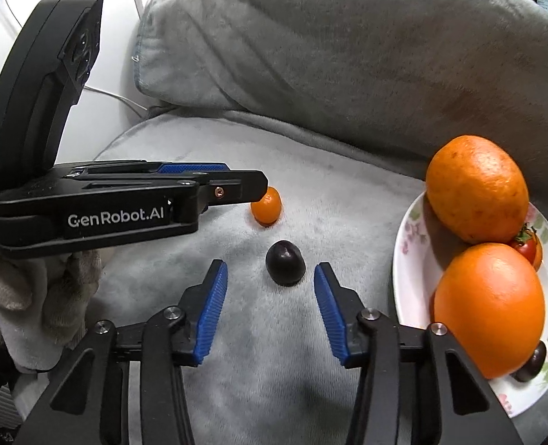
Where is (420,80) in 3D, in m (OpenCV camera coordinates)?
(0.107, -0.099, 0.128)

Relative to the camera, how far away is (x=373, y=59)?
139mm

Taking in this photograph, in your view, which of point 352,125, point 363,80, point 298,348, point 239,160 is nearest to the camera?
point 298,348

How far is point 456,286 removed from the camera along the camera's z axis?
0.287ft

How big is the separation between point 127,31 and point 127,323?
0.42 meters

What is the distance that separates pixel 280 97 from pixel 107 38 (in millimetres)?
310

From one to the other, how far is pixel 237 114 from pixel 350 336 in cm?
28.9

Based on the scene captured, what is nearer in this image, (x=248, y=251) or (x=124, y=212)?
(x=124, y=212)

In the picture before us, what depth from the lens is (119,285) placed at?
0.16 metres

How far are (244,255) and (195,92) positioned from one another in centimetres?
25.2

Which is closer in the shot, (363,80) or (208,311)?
(208,311)

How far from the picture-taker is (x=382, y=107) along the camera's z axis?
0.17 m

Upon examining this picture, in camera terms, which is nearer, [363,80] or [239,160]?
[363,80]

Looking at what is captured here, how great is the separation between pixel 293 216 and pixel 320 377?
0.12 m

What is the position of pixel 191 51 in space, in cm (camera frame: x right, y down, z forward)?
(-11.0, -22.7, 24.9)

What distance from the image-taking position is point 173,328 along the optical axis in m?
0.07

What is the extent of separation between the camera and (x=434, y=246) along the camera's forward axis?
137 millimetres

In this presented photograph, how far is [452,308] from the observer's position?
8.5cm

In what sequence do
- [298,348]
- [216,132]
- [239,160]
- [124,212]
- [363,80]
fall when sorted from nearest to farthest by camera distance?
[124,212] < [298,348] < [363,80] < [239,160] < [216,132]

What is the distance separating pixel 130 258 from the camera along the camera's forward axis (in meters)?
0.18

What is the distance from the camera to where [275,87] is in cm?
22.1

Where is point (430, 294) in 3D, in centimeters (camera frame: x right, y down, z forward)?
(9.5, 4.6, 12.0)

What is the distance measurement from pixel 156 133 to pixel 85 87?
15.3cm
